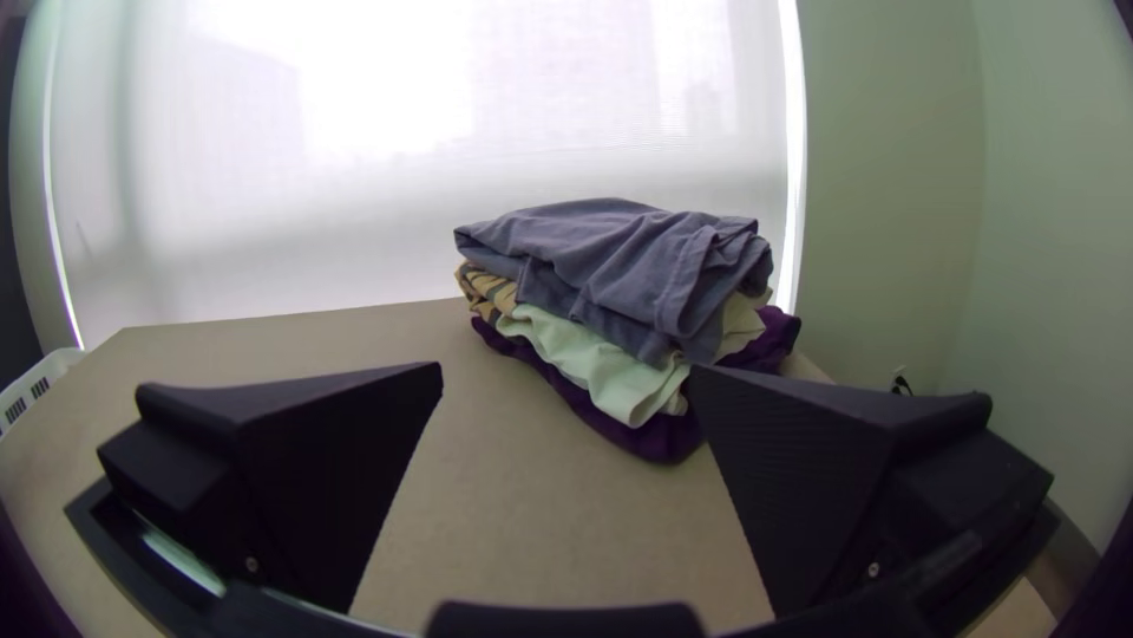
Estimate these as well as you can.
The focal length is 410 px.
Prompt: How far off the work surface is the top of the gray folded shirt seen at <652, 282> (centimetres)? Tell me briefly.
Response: Its top is 13.6 centimeters up.

